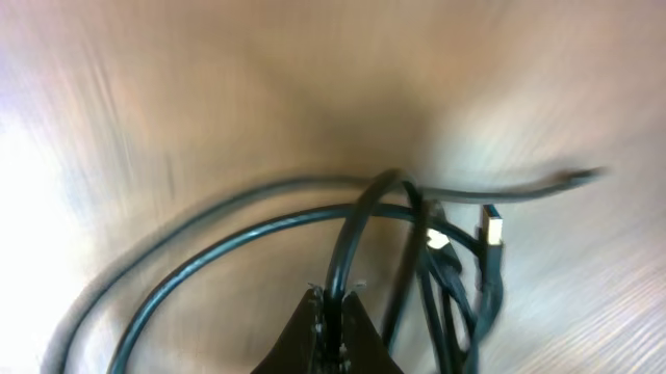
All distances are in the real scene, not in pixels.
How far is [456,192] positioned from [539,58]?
110 millimetres

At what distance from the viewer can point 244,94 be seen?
14.8 centimetres

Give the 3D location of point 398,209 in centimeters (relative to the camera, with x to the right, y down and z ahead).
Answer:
(3.3, 1.1, 17.5)

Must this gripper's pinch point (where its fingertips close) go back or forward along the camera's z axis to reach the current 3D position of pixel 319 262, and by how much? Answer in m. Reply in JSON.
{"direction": "forward", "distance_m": 0.071}

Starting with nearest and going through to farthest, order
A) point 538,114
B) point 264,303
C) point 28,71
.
point 28,71 < point 264,303 < point 538,114

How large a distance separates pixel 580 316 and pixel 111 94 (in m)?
0.324

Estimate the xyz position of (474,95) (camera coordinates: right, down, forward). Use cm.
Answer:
(8.3, -5.5, 19.9)

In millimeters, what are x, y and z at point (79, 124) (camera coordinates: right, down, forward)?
(-96, -24, 126)

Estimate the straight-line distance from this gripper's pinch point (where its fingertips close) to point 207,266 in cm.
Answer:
7.4

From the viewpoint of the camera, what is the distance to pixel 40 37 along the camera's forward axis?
0.394 feet

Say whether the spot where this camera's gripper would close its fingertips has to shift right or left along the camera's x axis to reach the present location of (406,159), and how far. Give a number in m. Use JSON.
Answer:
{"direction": "right", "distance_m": 0.040}

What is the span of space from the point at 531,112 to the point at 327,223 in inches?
6.17

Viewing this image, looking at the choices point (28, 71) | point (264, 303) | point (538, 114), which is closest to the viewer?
point (28, 71)

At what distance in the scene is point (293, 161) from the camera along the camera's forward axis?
15.9 cm

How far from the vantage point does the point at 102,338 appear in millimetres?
132

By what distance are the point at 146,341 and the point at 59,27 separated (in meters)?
0.125

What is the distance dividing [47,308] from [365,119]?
0.154 metres

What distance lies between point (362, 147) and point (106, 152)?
11.1cm

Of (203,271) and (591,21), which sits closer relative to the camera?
(203,271)

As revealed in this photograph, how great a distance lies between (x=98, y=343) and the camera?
13.2 cm

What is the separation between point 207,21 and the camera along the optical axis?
141mm

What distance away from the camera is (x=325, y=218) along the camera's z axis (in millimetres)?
166

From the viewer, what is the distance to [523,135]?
0.217 m

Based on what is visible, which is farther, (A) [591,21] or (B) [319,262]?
(A) [591,21]

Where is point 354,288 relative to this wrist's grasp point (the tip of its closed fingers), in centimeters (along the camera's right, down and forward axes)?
(1.1, 1.6, 7.3)

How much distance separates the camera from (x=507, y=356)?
8.73 inches

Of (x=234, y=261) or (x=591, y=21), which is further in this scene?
(x=591, y=21)
